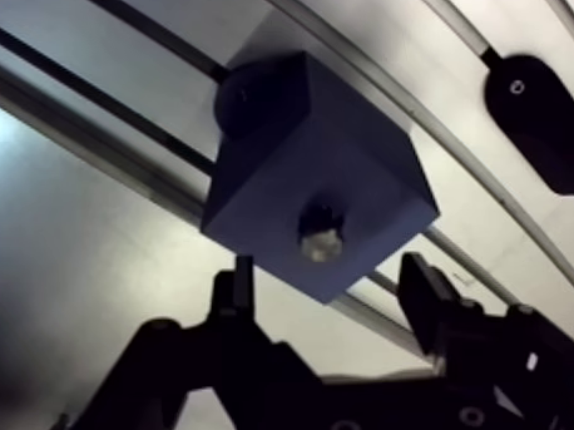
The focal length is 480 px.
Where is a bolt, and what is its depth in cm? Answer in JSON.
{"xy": [321, 236], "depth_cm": 18.8}
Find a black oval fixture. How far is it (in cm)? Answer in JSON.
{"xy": [543, 123], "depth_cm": 21.8}
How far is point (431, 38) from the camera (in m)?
0.211
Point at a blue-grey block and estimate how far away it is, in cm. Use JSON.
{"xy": [307, 157], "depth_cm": 18.1}
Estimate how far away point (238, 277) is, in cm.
15.4
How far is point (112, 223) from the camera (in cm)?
28.6
